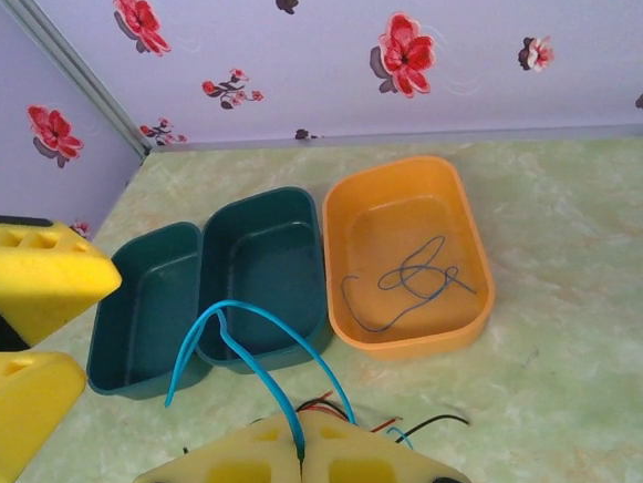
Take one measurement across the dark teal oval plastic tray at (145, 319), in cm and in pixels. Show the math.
Real size ≈ 24.5 cm
Edge pixels: (129, 397), (163, 228)
Size in the image = √((163 - 129)² + (397 - 228)²) = 172 px
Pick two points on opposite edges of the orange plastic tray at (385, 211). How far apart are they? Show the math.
Real size ≈ 16.3 cm
Edge pixels: (327, 282), (479, 240)
Size in the image = √((479 - 327)² + (282 - 240)²) = 158 px
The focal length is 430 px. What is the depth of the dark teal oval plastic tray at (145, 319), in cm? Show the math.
Distance = focal length × real size / size in the image = 430 × 24.5 / 172 = 61.2 cm
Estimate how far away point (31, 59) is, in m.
0.752
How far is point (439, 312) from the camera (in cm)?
47.5
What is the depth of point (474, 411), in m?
0.412
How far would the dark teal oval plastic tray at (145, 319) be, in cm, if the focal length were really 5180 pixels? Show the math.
Distance = focal length × real size / size in the image = 5180 × 24.5 / 172 = 737.8 cm
